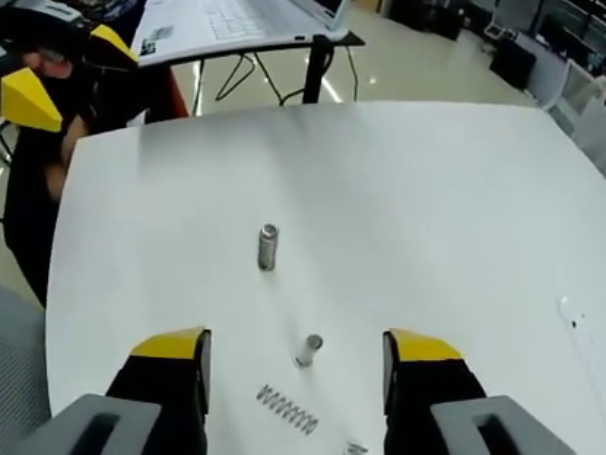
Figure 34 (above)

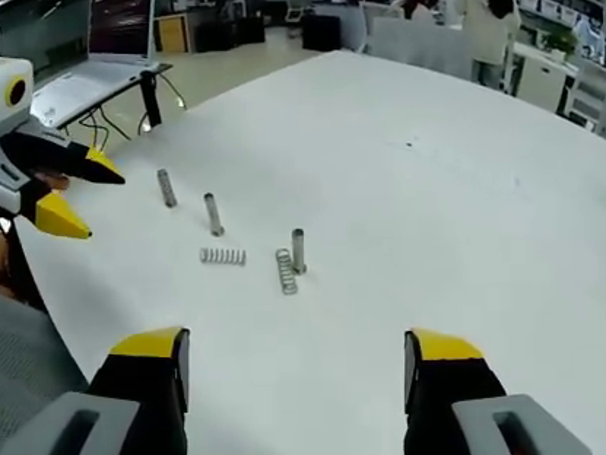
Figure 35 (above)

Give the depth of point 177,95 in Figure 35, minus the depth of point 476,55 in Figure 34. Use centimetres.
-67.9 centimeters.
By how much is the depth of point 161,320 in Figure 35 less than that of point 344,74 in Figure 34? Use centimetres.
201.2 centimeters.
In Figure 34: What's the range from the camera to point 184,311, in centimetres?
25.2 centimeters.
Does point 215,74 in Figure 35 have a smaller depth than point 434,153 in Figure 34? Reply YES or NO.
NO.
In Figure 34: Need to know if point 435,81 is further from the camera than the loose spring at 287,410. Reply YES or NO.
YES.
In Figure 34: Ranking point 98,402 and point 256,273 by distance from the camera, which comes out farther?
Point 256,273.
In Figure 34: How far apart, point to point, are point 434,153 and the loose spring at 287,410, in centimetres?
41.1 centimeters.
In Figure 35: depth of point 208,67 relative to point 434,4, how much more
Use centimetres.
175.4 centimeters.
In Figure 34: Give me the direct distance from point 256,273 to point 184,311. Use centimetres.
7.6 centimeters.
